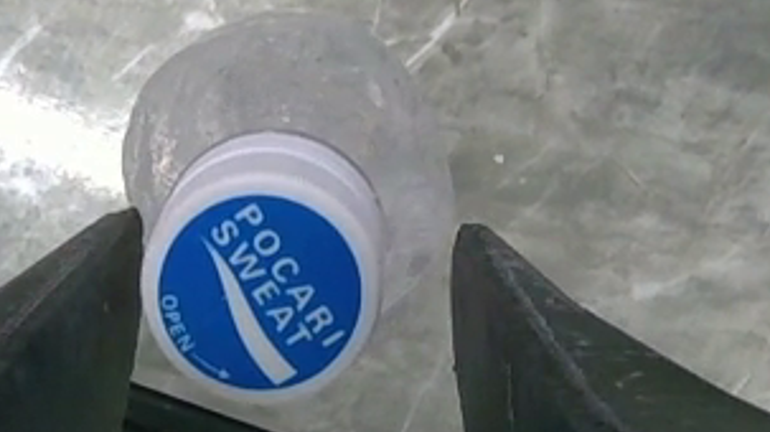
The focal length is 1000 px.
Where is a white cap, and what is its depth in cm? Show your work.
Position in the image: (265, 255)
Endpoints: (263, 133), (263, 400)
Span in pixels = 400 - 133 = 267 px
Physical span: about 3.3 cm
Distance = focal length * physical span / span in pixels = 1000 * 3.3 / 267 = 12.4 cm
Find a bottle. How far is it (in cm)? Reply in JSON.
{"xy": [285, 158], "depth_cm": 12.3}
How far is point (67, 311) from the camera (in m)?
0.11
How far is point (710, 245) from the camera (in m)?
0.34
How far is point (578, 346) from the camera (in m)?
0.09
